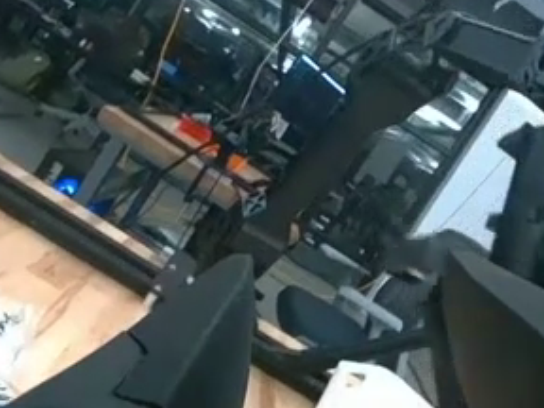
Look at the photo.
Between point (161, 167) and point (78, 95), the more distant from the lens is point (78, 95).
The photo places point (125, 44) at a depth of 4.2 m.
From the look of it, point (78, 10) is 4.2 m from the camera.
